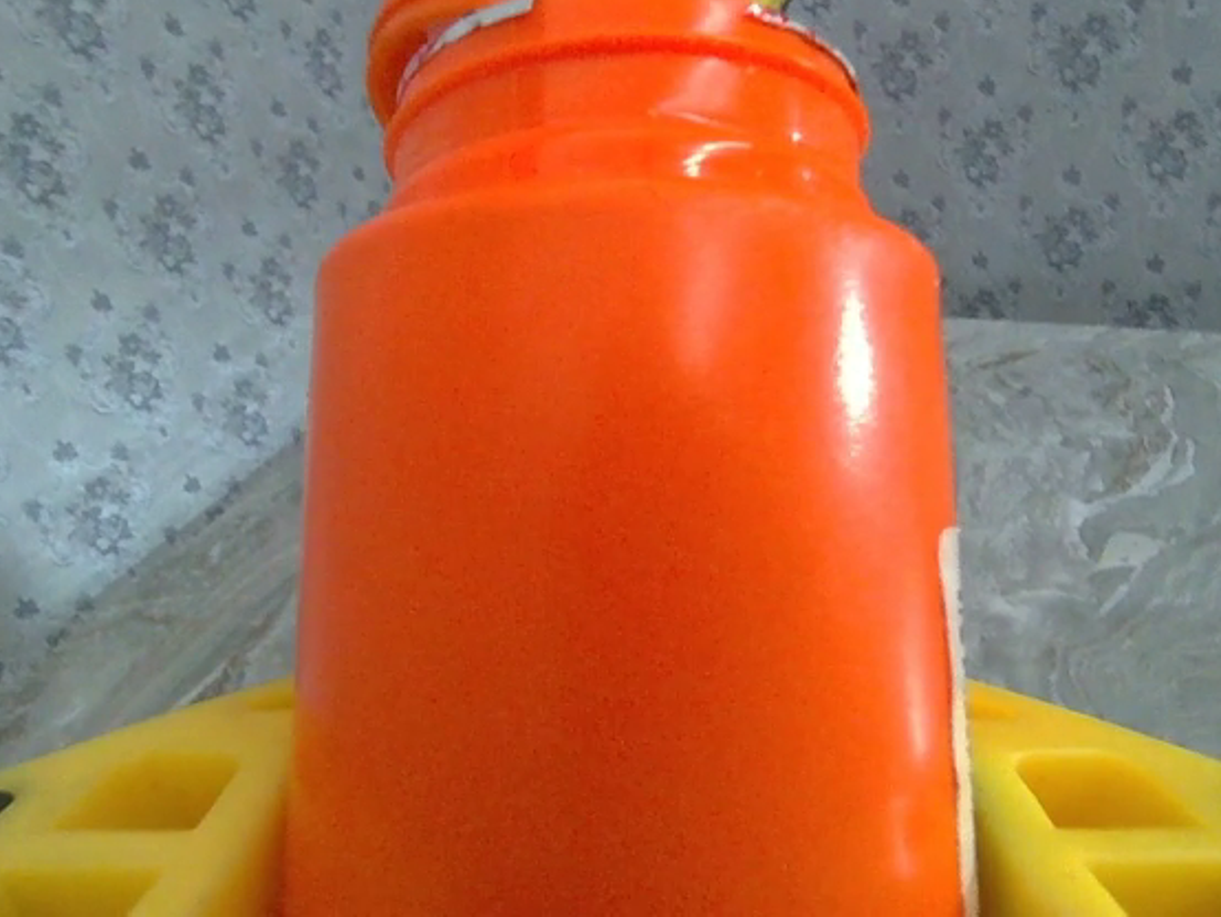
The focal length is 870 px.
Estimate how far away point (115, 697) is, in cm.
41.9
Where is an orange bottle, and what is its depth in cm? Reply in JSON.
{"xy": [627, 651], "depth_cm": 5.0}
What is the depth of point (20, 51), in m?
0.45
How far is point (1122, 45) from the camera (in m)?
0.55
